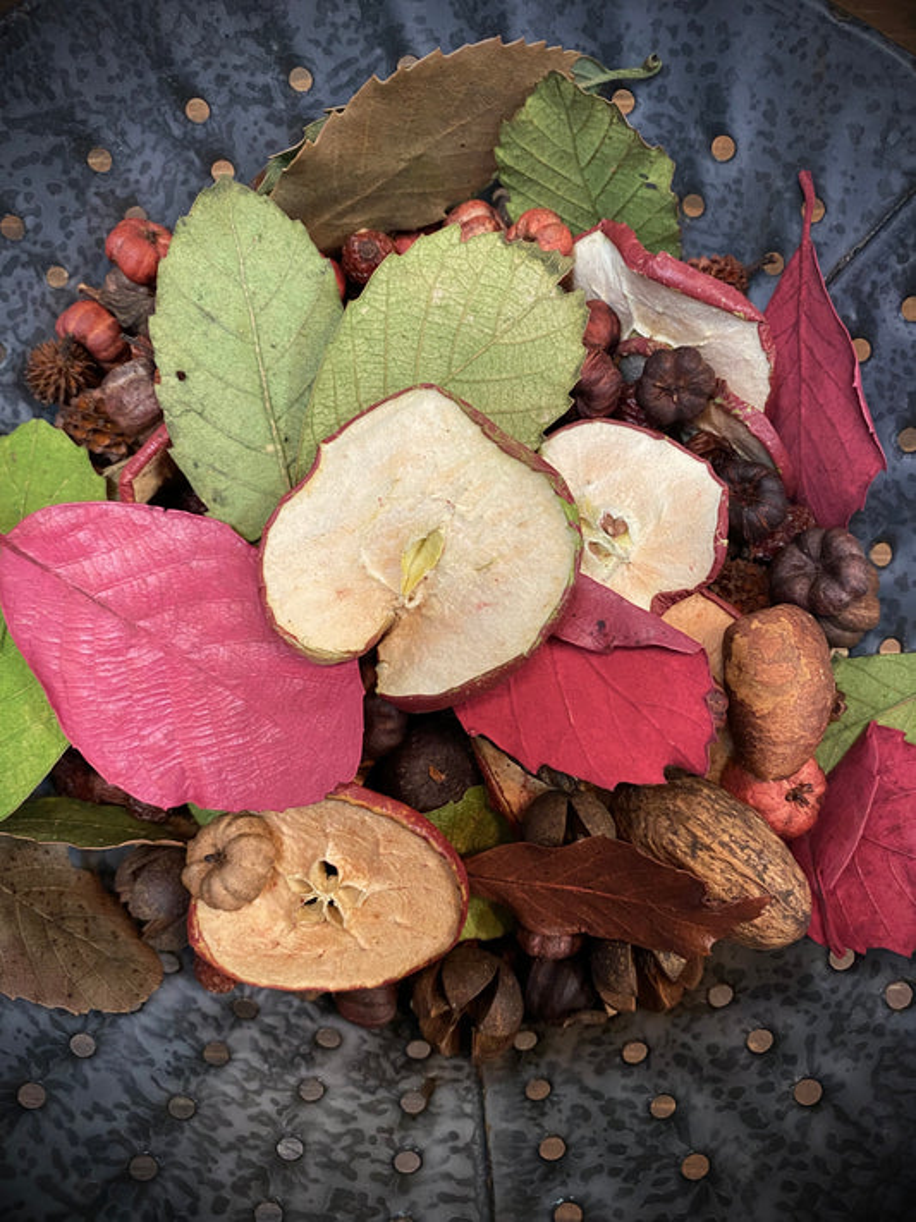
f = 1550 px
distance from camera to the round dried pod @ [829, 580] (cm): 32.3
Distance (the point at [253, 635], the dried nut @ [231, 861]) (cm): 4.6
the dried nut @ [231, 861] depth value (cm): 30.1
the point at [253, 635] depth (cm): 29.3
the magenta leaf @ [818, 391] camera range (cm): 32.6
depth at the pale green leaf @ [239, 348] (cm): 30.6
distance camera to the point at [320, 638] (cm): 28.8
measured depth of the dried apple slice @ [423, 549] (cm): 28.5
